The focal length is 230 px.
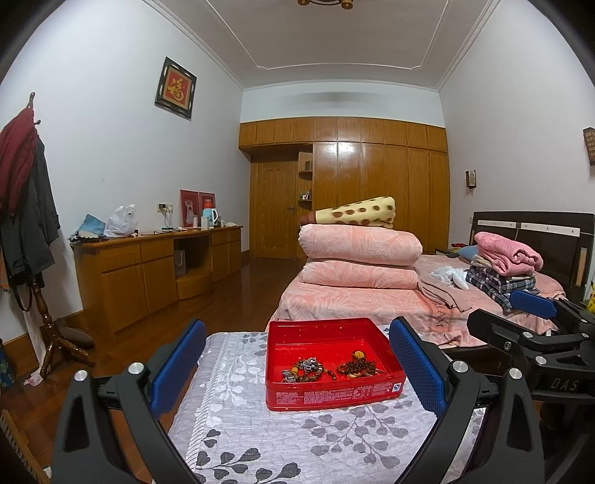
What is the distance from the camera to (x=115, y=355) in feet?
3.120

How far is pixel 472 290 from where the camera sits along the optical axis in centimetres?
101.5

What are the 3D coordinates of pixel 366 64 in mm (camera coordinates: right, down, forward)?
(1074, -2924, 2523)

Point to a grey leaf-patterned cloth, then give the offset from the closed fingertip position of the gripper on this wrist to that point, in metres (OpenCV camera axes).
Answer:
(260, 439), offset (-0.054, 0.236, 0.119)

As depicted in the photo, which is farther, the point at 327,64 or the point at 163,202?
the point at 327,64

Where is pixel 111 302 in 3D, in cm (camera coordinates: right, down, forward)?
(-121.7, 31.7, 110.0)

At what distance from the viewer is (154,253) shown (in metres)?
1.519

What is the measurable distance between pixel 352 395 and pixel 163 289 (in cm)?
175.4

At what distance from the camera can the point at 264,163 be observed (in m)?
4.045

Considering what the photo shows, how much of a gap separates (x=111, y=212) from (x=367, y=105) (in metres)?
3.846

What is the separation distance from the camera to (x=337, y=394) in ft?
1.029

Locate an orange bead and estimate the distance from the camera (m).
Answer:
[357,366], 0.418 m

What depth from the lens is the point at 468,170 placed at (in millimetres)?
2397

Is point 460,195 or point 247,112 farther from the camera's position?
point 247,112

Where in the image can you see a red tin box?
[327, 394]

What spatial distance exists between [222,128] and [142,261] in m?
2.583

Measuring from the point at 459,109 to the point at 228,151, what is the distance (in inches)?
147.39

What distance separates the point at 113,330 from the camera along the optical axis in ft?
3.588

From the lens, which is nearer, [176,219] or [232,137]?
[176,219]

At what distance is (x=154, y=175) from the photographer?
6.221ft
